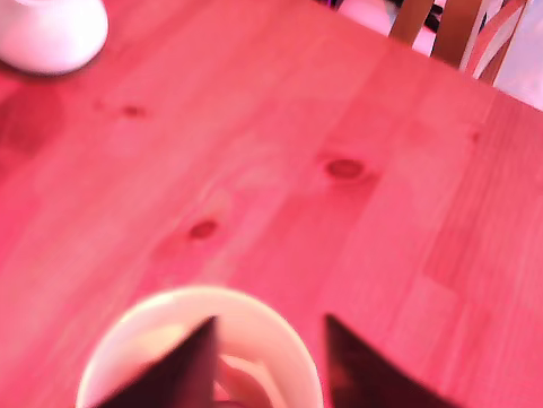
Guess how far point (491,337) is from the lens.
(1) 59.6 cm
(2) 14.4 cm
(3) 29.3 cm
3

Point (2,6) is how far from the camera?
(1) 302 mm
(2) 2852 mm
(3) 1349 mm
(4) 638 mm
1

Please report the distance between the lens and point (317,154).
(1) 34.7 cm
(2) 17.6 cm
1

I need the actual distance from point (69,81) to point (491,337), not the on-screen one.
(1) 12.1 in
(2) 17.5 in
1

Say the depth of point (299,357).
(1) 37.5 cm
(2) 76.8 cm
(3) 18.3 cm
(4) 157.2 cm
3

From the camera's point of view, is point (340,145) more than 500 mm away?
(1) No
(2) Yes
1

